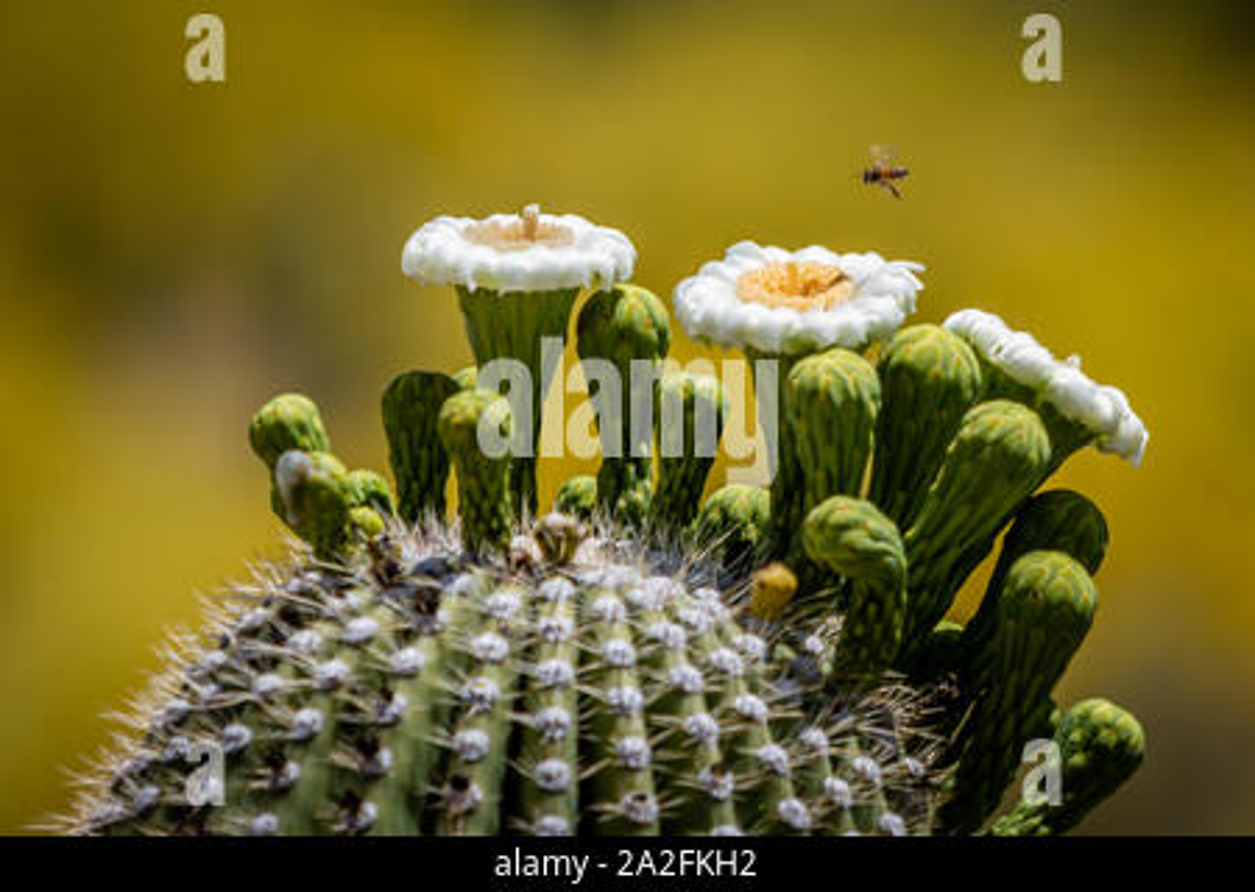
which is larger the green flower bud at (1019, 678) or the yellow flower center at (796, 285)
Answer: green flower bud
how long is the thing, the white cactus flower at (796, 299)
Report lengths in centimetres. Round it.
Answer: 7
The green flower tube at (520, 296) — depth, in centimetres? Round it.
Answer: 59
